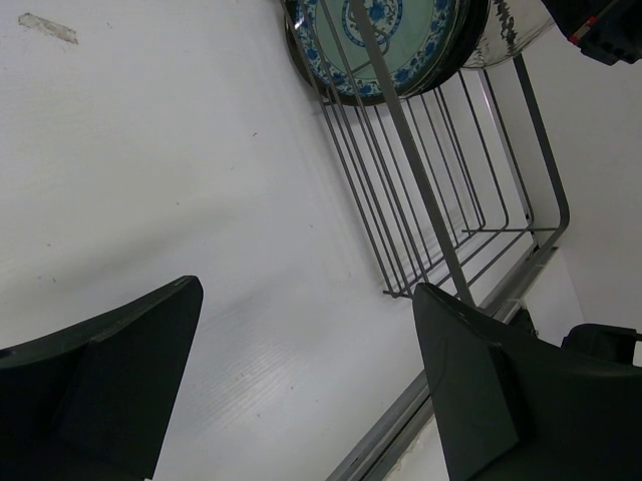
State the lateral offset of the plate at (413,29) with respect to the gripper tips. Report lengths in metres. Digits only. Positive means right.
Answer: 0.079
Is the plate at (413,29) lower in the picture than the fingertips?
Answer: no
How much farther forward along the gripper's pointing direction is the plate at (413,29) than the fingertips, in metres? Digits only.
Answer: 0.256
